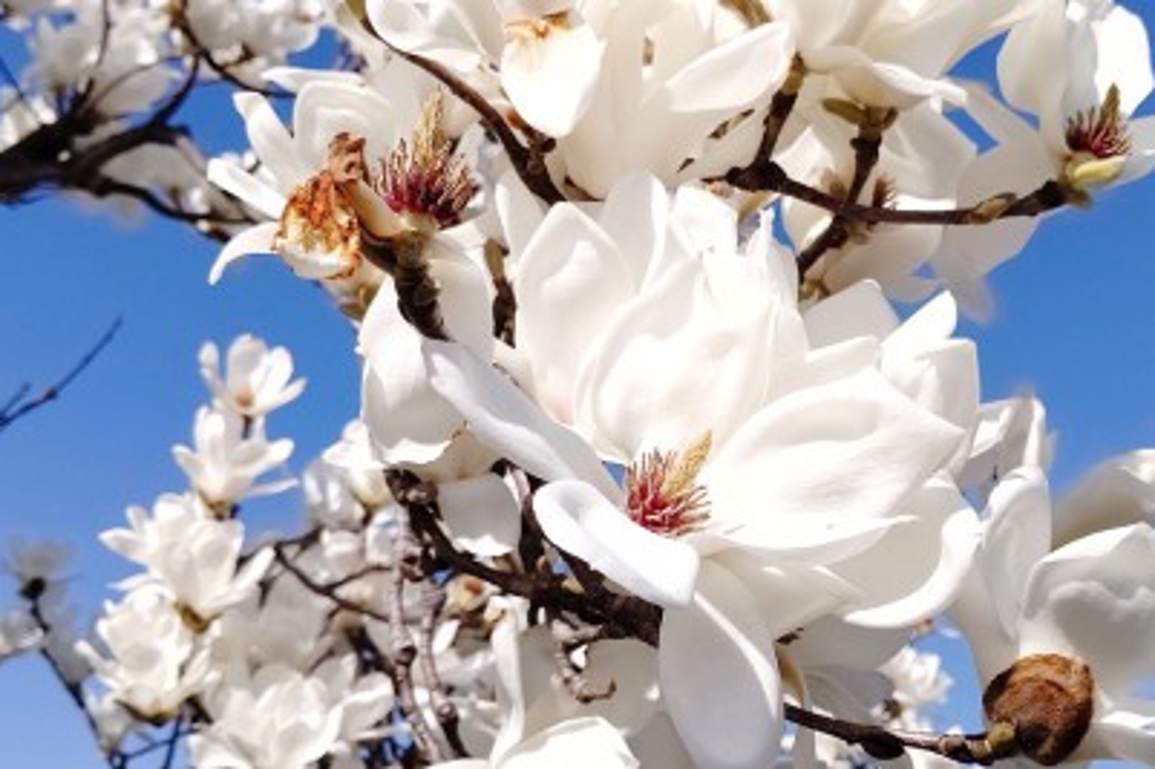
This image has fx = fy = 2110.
1. The dark brown branch at (x=894, y=214) and the open blossom at (x=704, y=450): which is further from the camera?
the dark brown branch
2. Does the width of the brown bud scale at (x=1044, y=704) exceed 0.04 meters?
no
3. What's the 3D distance the dark brown branch at (x=894, y=214) to the brown bud scale at (x=1044, y=704)?
approximately 0.151 meters
